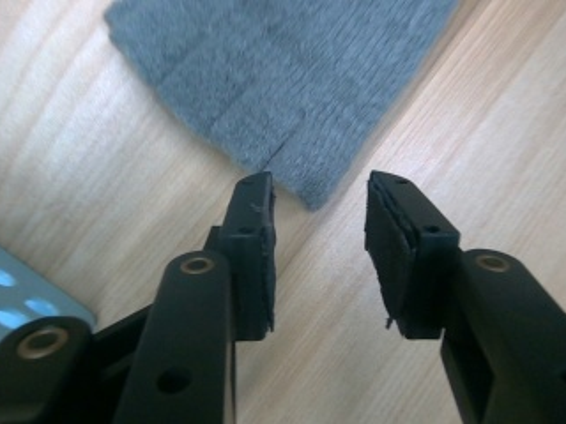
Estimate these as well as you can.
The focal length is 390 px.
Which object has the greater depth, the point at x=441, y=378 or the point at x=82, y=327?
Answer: The point at x=441, y=378
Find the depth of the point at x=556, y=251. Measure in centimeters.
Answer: 15.3 centimeters
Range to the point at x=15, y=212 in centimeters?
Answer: 13.4 centimeters
